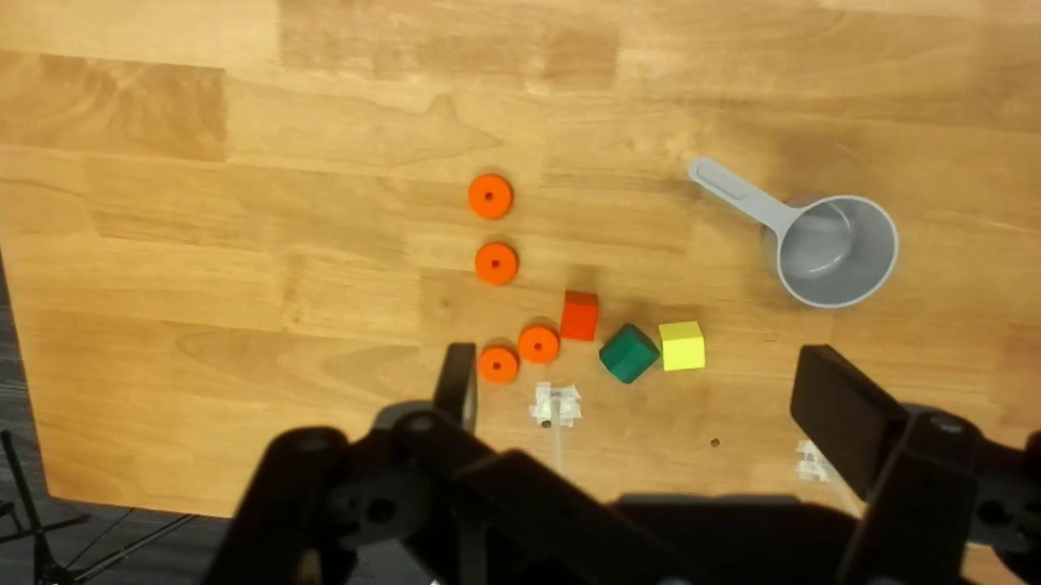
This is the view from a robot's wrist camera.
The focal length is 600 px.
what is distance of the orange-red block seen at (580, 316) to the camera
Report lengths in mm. about 498mm
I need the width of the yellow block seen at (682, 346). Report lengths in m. about 0.037m
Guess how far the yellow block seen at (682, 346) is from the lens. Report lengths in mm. about 504mm
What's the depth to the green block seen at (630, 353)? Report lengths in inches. about 19.6in
